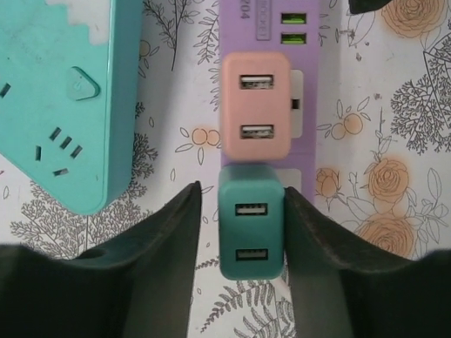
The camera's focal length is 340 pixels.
> Rotate the picture 270 degrees clockwise. Does the purple power strip @ (x=252, y=37) end up below or above the turquoise triangular strip @ (x=43, y=72)?
Above
> If you covered the right half of this photo with your hand, would most of the turquoise triangular strip @ (x=43, y=72) still be visible?
Yes
